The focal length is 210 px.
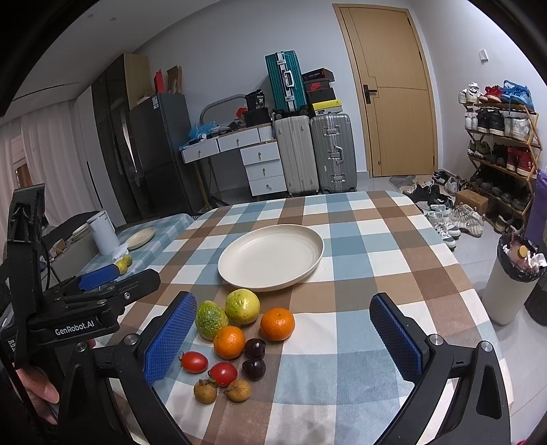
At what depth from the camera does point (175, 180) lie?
214.0 centimetres

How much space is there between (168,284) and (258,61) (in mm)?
2633

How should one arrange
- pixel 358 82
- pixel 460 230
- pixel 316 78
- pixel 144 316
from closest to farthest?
pixel 144 316, pixel 460 230, pixel 316 78, pixel 358 82

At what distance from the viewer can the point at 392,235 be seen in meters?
0.40

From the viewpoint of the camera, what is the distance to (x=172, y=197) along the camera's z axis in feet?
7.46

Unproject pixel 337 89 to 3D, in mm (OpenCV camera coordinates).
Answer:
(646, -1766, 2002)

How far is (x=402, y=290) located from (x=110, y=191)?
148.31 inches

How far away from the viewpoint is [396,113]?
2037mm

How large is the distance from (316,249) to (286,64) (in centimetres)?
195.8

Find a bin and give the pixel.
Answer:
(512, 280)

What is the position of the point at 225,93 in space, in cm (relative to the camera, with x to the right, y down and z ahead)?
(-72.1, -177.7, 208.7)

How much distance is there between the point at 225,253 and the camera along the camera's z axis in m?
0.42

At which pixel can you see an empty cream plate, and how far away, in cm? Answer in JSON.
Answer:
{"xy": [270, 255], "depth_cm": 42.5}

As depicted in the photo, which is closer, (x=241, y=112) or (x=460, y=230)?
(x=460, y=230)

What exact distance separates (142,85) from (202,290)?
10.451 feet

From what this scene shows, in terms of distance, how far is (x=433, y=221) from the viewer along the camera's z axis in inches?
40.74

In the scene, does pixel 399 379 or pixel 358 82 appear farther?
pixel 358 82

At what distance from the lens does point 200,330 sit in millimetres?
250

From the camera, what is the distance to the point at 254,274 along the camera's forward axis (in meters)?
0.38
